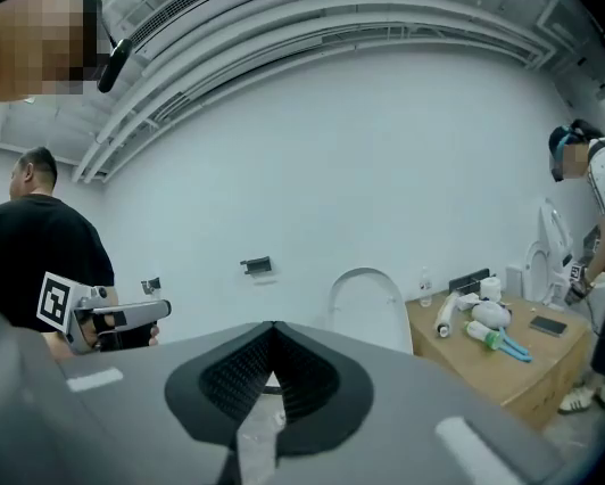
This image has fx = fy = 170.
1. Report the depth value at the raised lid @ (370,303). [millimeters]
746
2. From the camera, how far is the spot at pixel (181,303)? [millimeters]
1214
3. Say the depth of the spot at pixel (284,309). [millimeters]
1074
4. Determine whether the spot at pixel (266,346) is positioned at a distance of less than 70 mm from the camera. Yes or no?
No.
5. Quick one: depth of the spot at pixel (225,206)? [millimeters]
1114
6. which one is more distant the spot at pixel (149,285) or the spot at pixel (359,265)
spot at pixel (149,285)
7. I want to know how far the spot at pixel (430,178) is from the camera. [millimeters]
888
